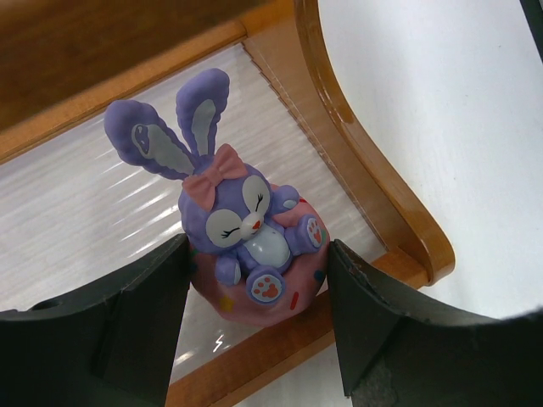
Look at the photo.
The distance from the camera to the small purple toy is 11.1 centimeters.
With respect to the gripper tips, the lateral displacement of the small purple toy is 0.8 centimeters to the left.
